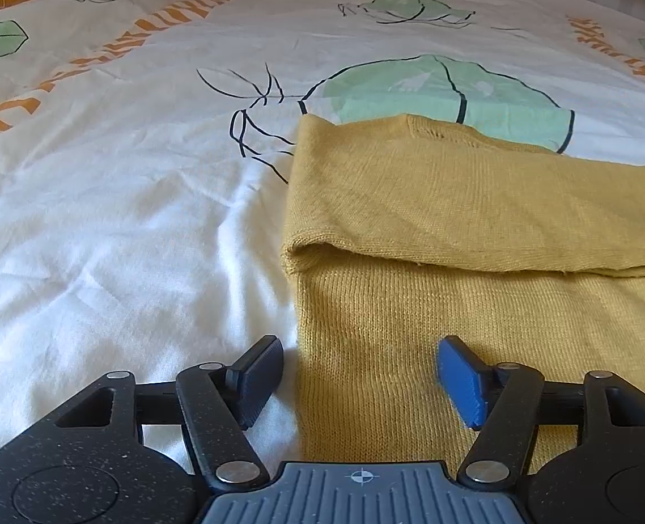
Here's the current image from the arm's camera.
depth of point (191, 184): 8.6 inches.
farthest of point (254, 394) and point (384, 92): Point (384, 92).
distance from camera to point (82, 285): 6.2 inches.
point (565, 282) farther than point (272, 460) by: 2.0 inches.
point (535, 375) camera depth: 3.6 inches.
